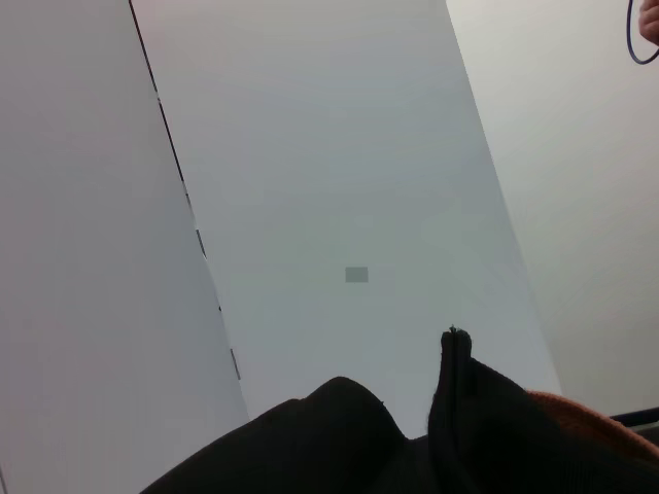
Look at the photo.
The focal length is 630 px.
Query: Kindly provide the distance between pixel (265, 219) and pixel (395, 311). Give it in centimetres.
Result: 21.1 centimetres
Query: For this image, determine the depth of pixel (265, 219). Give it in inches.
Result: 33.0 inches
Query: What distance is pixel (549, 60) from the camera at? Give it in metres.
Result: 1.737 metres
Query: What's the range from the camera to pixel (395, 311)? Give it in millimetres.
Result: 804 millimetres
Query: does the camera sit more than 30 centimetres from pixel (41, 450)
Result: yes
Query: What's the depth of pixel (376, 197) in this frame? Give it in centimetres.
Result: 80.3 centimetres
